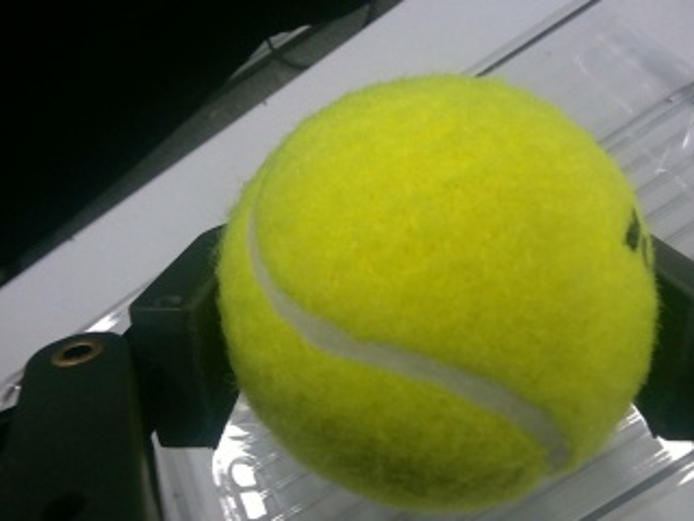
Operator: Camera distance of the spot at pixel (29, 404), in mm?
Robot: Roughly 63mm.
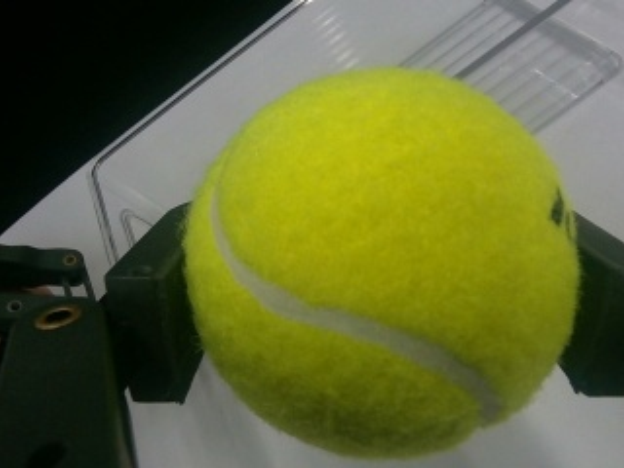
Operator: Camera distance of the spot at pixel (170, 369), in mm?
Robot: Roughly 77mm.
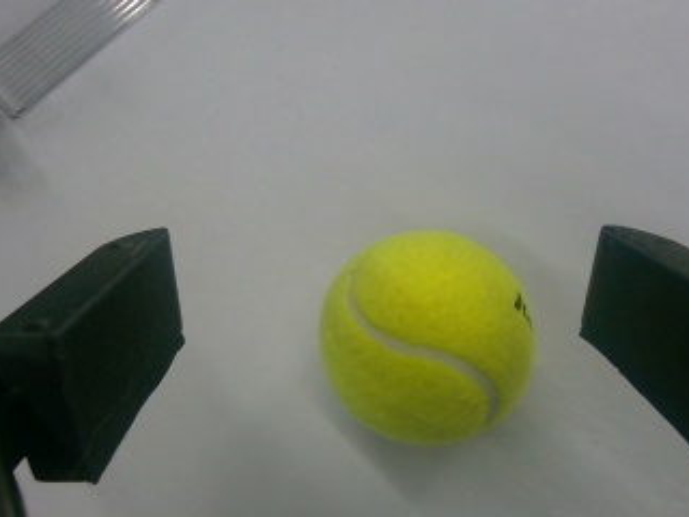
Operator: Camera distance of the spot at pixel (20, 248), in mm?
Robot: Roughly 266mm.
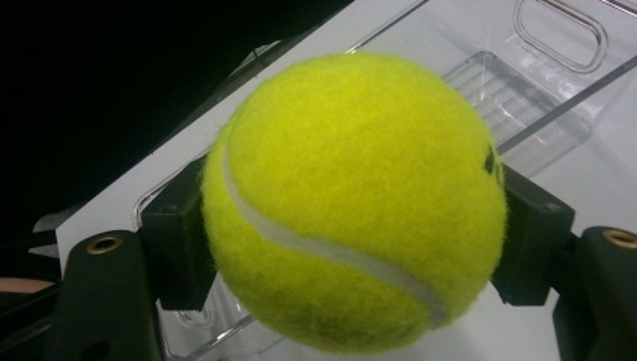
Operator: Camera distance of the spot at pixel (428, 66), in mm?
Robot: Roughly 254mm.
